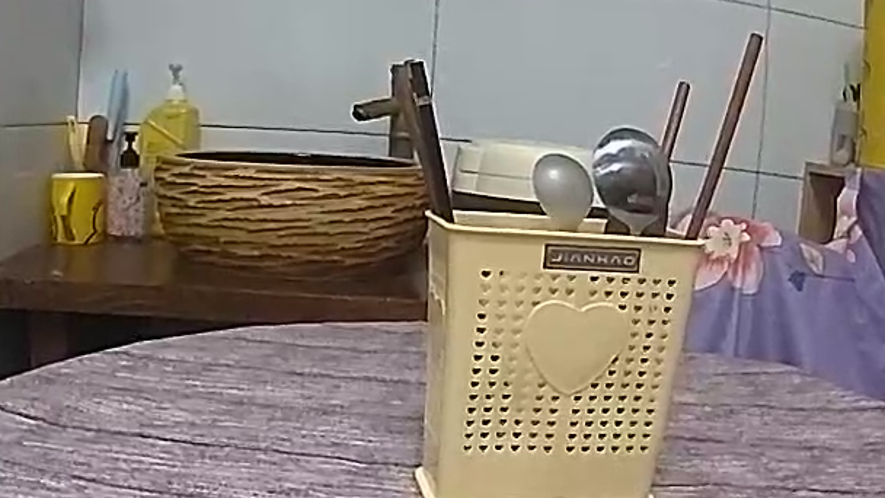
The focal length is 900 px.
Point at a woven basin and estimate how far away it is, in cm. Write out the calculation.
Position in the image: (232, 204)
Endpoints: (287, 268), (291, 153)
Size in pixels = sqrt((291 - 287)**2 + (268 - 153)**2) = 115 px
Actual size ~ 13.9 cm
Depth = focal length * actual size / size in pixels = 900 * 13.9 / 115 = 108.8 cm
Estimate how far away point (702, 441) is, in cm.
58.4
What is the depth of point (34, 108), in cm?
126.7
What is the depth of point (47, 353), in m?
1.097
